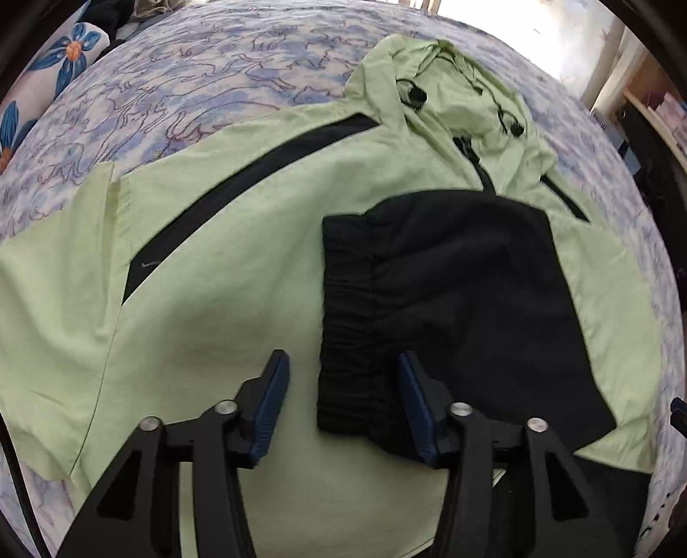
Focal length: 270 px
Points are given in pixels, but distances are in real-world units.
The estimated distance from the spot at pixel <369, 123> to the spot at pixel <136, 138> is 228 millimeters.
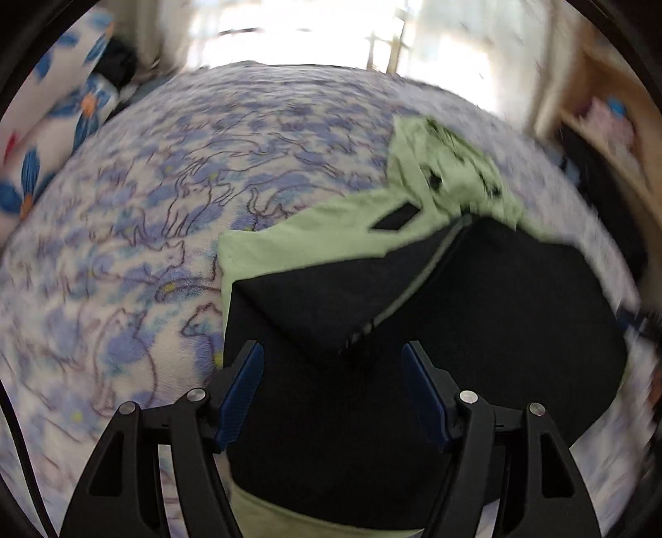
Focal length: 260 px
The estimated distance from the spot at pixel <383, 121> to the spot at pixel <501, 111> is 1026 millimeters.
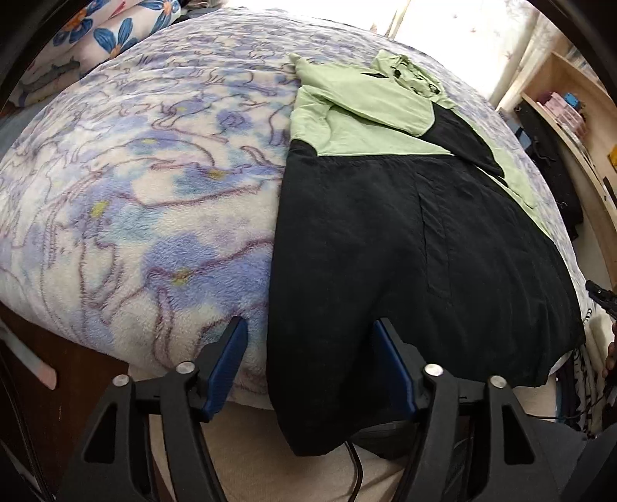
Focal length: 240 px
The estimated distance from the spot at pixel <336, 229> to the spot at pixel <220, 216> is 67 millimeters.
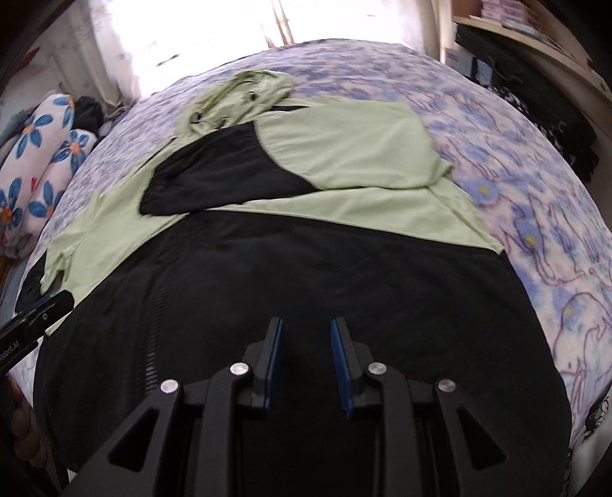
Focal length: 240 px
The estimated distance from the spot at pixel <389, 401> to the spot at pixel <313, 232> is 140 millimeters.
